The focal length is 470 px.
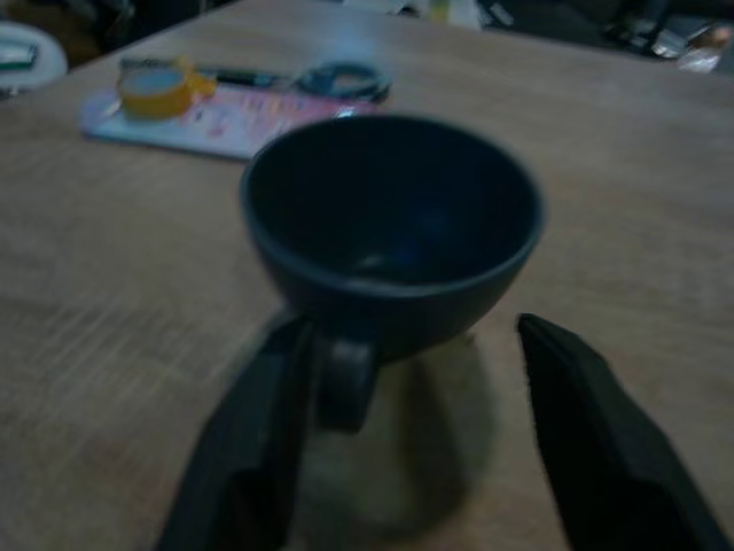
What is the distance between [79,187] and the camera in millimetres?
244

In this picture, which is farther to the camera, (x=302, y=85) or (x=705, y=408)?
(x=302, y=85)

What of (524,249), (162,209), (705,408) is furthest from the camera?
(162,209)

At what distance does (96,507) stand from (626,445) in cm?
13.7

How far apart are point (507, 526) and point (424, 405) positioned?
0.141 feet

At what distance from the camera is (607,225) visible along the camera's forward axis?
0.242 metres

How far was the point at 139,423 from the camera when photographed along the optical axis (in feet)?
0.495

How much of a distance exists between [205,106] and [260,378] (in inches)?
10.83

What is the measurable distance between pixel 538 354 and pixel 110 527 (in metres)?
0.122

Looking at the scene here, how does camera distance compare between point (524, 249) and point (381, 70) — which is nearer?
point (524, 249)

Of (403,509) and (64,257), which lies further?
(64,257)

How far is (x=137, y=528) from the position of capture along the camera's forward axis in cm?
12.7

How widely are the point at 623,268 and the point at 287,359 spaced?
19.2 centimetres

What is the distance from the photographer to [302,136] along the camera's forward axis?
15.8 centimetres

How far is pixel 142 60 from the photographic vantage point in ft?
1.134

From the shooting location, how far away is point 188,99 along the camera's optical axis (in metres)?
0.302

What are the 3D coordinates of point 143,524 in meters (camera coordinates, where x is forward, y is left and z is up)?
(0.128, 0.060, -0.069)

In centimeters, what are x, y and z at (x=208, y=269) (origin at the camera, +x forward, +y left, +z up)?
(20.4, 6.8, 0.1)

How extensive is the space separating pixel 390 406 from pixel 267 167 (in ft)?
0.291

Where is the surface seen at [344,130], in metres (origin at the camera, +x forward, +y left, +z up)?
(0.174, 0.007, 0.052)

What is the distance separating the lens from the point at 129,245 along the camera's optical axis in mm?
214

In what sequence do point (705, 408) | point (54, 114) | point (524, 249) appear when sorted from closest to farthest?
point (524, 249), point (705, 408), point (54, 114)

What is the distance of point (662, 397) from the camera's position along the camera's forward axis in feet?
0.550
